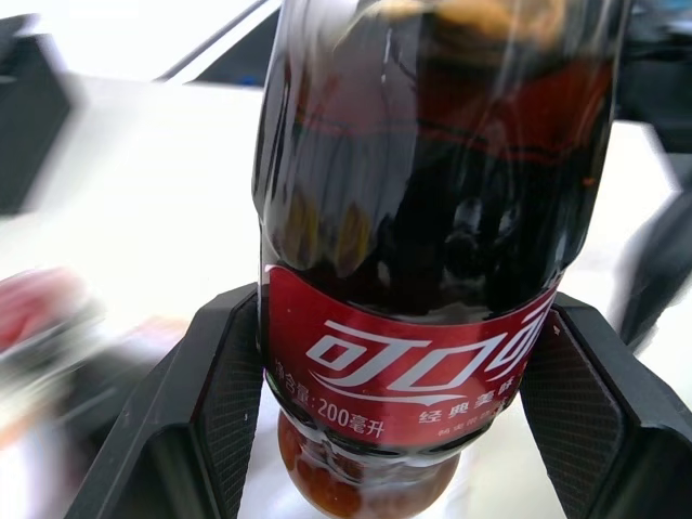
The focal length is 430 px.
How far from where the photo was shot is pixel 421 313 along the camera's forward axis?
0.190 ft

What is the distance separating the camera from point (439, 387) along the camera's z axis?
0.209 ft

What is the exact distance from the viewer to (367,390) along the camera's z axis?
2.53 inches

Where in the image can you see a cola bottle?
(422, 249)

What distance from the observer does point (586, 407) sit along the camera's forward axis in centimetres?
6.6

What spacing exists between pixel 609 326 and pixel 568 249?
0.84 inches

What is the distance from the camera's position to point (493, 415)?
0.074 meters

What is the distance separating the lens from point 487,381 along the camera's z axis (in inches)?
2.62

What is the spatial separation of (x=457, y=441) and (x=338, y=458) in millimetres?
22

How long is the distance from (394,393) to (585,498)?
3.4 centimetres

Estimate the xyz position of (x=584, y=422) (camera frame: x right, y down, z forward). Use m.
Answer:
(0.037, 0.025, 0.066)

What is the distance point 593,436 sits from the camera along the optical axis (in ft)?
0.209

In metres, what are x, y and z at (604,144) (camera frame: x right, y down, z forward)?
(0.038, -0.017, 0.062)

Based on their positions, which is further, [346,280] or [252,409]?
[252,409]

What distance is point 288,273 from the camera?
0.063 metres

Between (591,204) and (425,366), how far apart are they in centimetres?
3.4
